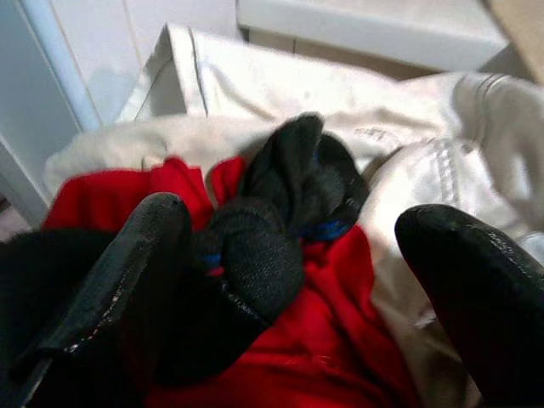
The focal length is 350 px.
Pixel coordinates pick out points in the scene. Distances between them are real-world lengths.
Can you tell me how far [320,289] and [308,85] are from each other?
12.6cm

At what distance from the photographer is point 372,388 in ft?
0.39

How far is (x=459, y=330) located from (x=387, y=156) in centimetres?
13.3

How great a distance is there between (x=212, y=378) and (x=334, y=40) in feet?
1.04

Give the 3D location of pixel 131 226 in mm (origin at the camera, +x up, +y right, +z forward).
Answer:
(-6, -31, 77)

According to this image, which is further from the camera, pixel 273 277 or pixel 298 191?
pixel 298 191

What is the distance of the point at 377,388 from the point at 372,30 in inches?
12.11

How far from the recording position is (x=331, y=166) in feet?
0.52

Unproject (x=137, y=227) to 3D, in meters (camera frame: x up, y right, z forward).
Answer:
(-0.006, -0.029, 0.076)

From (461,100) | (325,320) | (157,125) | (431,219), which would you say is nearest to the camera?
(431,219)

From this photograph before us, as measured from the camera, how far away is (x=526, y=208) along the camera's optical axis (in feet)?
0.61

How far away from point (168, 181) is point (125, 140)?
4.1cm

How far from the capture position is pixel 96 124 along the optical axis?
0.26 meters

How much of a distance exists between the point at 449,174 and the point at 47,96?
0.25 meters

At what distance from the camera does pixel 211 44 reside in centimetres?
19.8

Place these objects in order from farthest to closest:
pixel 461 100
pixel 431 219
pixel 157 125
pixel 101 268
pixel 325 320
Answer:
pixel 461 100, pixel 157 125, pixel 325 320, pixel 431 219, pixel 101 268

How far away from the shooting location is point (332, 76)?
0.22 m

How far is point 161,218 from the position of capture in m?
0.08

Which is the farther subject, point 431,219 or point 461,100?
point 461,100

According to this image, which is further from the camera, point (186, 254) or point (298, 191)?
point (298, 191)

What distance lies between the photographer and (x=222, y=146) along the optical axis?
182mm

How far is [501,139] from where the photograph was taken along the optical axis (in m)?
0.21

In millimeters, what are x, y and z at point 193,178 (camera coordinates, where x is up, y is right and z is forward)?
(11, -37, 169)
